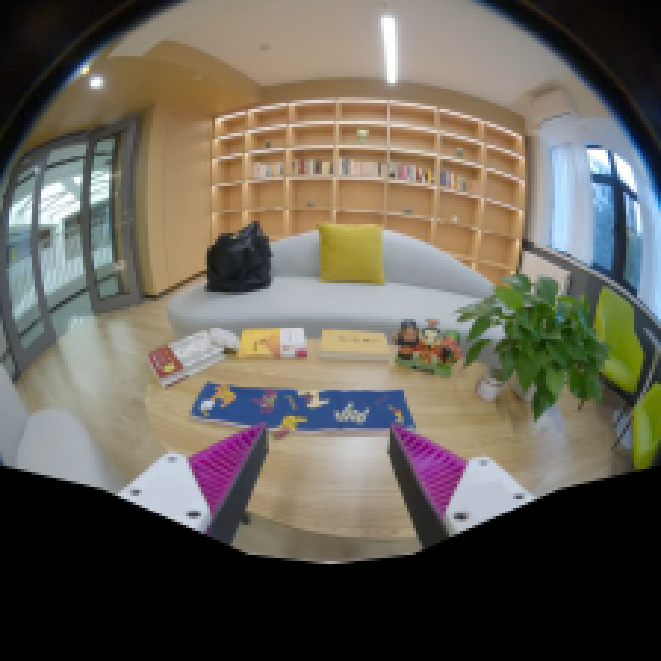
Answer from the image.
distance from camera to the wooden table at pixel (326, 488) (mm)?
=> 381 millimetres
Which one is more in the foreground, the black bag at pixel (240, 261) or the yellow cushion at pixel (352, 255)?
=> The black bag
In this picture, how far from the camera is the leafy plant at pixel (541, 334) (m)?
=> 0.437 metres
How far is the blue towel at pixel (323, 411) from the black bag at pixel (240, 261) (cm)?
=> 98.1 centimetres
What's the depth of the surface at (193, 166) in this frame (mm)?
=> 2187 millimetres
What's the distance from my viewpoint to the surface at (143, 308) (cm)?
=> 206.5 centimetres
